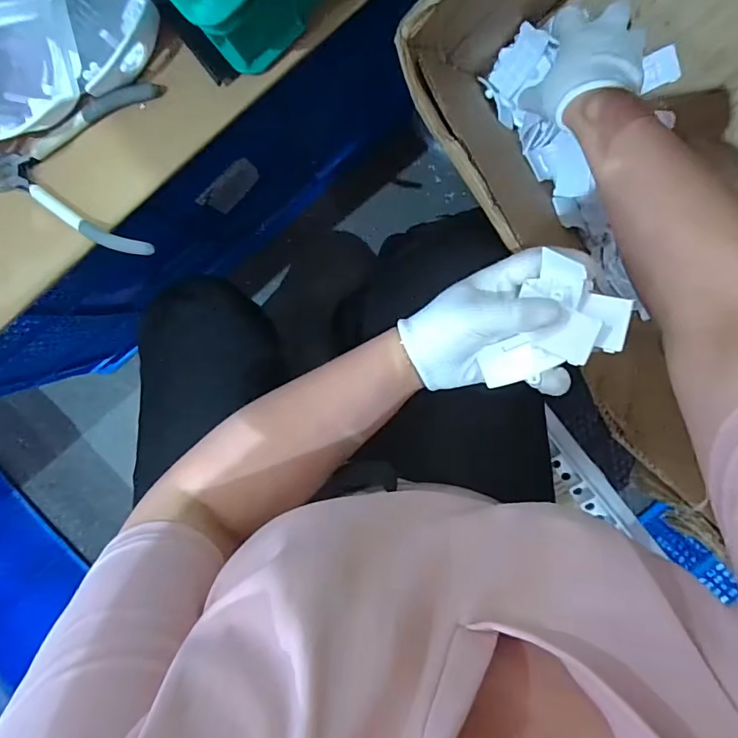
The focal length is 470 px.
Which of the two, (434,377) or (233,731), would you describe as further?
(434,377)

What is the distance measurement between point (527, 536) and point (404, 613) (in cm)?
8.7

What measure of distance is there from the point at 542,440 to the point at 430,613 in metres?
0.278

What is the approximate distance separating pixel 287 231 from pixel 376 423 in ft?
1.740

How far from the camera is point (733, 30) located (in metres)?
0.447

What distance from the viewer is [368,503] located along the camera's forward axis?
0.966ft

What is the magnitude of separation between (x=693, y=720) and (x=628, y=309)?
21.8 cm

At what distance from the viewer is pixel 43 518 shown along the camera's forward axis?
0.919m

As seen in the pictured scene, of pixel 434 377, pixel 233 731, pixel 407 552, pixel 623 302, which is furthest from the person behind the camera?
pixel 434 377

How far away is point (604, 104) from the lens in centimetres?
38.2

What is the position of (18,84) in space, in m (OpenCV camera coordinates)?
(-0.251, -0.204, 0.305)

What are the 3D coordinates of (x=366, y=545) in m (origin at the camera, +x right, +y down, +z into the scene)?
(-0.003, 0.092, 0.262)

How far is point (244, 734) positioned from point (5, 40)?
1.385ft

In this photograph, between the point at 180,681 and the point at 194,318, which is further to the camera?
the point at 194,318

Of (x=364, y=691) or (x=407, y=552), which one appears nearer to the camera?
(x=364, y=691)

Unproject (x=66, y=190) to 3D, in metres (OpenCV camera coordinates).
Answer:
(-0.227, -0.134, 0.327)

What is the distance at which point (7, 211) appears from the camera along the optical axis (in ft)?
1.063

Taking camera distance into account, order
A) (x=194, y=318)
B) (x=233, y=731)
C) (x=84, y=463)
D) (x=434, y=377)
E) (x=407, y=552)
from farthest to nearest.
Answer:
(x=84, y=463)
(x=194, y=318)
(x=434, y=377)
(x=407, y=552)
(x=233, y=731)

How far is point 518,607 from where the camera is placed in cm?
24.2

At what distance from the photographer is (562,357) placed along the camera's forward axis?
0.342m

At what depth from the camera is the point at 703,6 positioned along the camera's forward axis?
444 millimetres

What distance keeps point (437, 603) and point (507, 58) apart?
52.5cm

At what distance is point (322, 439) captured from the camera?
1.152ft
